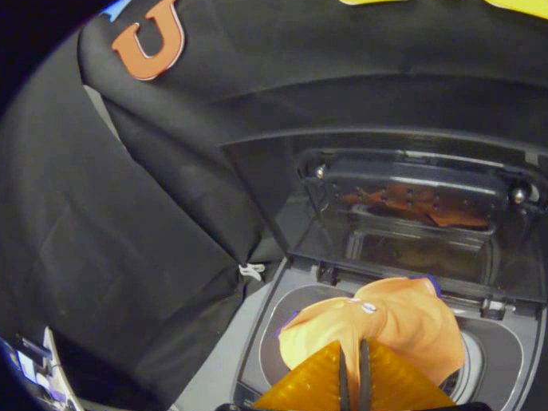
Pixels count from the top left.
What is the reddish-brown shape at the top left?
It's a letter U.
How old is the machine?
I can't tell its age from the photo.
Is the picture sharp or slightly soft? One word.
Soft
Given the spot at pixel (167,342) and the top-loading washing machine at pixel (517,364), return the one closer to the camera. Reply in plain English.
Should be the top-loading washing machine at pixel (517,364).
